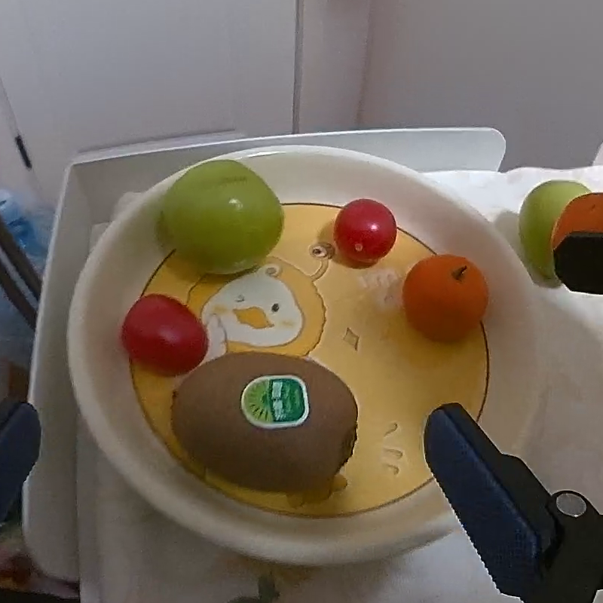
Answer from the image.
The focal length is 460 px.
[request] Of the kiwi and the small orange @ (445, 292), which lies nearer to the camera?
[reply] kiwi
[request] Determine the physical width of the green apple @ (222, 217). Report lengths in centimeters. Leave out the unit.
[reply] 5
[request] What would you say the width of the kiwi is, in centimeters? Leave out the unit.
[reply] 6
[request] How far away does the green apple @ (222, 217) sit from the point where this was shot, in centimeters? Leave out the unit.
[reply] 19
